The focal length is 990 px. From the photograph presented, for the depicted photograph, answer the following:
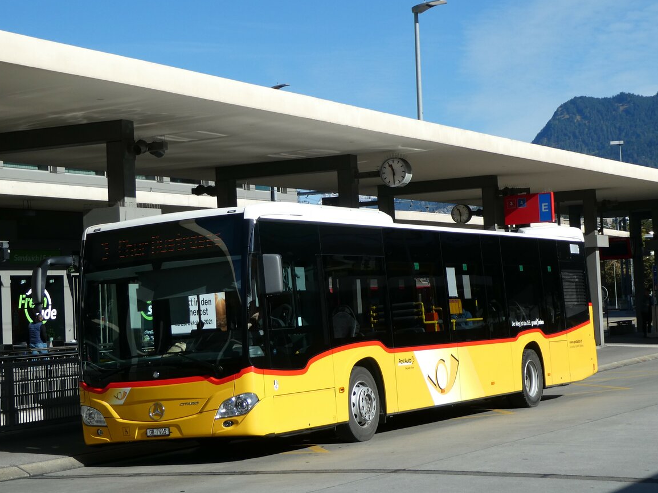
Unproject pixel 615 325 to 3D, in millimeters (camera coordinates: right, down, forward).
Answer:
(11729, 3253, 40660)

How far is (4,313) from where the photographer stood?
30676 millimetres

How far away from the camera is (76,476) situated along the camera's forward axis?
11.3m

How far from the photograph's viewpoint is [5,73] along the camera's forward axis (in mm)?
12825

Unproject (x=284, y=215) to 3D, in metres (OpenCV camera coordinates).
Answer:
(-0.53, -0.37, 11.85)

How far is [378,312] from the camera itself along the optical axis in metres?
13.3

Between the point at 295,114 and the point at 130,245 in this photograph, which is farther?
the point at 295,114

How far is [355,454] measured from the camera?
11.3m

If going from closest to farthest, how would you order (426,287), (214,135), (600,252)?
1. (426,287)
2. (214,135)
3. (600,252)

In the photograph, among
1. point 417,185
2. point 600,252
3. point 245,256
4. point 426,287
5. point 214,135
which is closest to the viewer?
point 245,256

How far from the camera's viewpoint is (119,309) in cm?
1172

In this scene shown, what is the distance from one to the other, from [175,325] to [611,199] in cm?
2814

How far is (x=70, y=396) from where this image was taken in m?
15.2

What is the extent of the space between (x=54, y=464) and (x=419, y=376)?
5061 millimetres

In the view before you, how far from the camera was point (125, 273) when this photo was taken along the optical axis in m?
11.8

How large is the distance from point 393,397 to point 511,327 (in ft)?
13.3

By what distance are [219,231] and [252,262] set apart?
558mm

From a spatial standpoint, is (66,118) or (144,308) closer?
(144,308)

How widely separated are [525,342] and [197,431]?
7.76 meters

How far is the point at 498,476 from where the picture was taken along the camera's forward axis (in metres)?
8.82

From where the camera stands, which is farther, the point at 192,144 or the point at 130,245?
the point at 192,144

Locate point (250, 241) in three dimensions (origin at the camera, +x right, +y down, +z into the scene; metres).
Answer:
(-0.88, -0.06, 11.15)

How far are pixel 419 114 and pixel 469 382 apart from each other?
12903 mm
